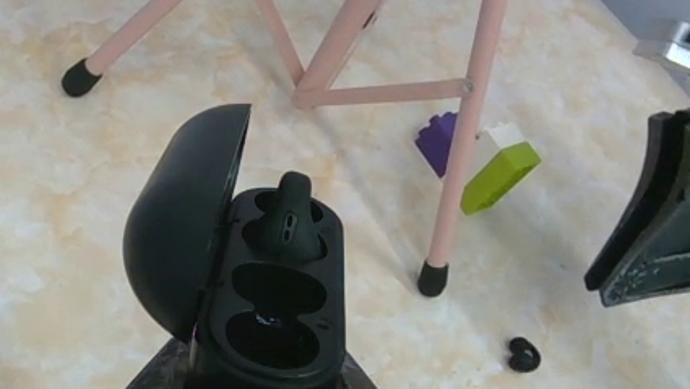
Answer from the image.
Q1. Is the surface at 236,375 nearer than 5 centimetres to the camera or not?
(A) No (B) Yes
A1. A

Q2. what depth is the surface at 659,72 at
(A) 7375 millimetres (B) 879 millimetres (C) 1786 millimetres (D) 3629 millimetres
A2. B

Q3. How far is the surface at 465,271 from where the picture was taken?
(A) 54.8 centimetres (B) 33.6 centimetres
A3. A

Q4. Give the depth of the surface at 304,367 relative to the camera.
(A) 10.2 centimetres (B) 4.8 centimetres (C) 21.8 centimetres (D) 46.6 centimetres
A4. A

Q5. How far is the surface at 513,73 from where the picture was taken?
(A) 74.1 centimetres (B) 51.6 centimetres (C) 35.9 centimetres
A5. A

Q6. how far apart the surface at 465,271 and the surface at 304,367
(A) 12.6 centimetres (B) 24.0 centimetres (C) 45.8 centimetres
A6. C

